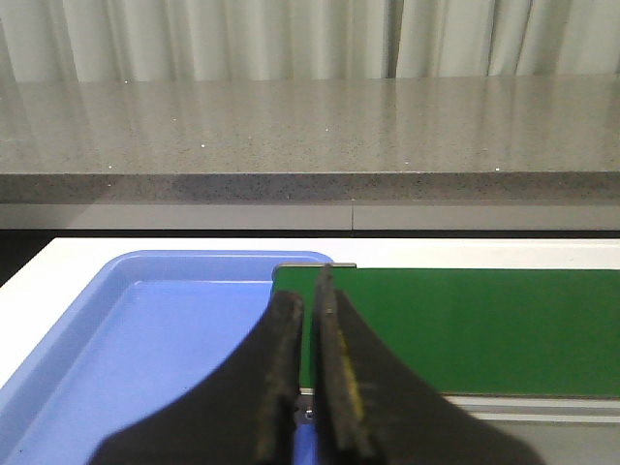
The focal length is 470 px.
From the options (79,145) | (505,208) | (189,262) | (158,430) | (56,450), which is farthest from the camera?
(79,145)

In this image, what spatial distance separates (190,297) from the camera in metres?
0.521

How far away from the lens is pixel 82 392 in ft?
1.329

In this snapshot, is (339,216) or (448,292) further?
(339,216)

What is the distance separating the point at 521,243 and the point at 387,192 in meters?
0.184

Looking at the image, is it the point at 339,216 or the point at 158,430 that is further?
the point at 339,216

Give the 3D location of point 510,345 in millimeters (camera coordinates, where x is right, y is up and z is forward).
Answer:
(144, -97, 347)

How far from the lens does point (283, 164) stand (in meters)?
0.630

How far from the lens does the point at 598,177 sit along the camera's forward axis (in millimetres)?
580

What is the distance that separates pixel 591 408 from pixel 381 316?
0.495 feet

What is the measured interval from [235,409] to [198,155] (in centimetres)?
63.0

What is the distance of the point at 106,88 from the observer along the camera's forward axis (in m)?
1.112

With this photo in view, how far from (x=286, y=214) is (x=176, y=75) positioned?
28.28 inches

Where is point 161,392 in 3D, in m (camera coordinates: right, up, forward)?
(-0.125, -0.152, 0.401)

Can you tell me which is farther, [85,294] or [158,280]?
[158,280]

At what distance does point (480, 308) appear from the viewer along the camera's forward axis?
0.386m

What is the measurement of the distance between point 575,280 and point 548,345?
0.098m

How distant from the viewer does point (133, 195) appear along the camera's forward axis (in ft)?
2.053

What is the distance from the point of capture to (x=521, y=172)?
1.915 feet

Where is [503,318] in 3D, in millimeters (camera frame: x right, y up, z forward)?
(151, -84, 375)

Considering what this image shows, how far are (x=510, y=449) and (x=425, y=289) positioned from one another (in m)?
0.363

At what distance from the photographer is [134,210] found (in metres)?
0.637

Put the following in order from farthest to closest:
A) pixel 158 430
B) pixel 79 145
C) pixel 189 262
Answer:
pixel 79 145
pixel 189 262
pixel 158 430
